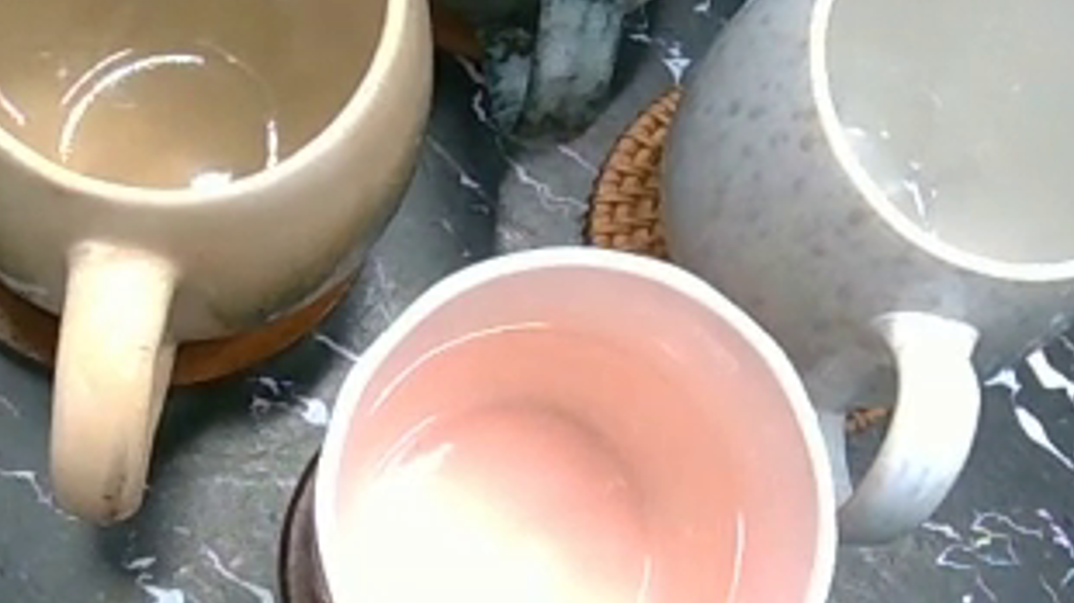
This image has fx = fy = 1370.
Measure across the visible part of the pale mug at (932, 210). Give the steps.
Actual size ≈ 8.7 cm
Edge pixels: (721, 39), (1068, 320)
Size in pixels = √((1068 - 721)² + (320 - 39)²) = 447 px
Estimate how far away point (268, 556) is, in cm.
31.0
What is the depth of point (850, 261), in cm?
25.1
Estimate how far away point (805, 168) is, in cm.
24.8
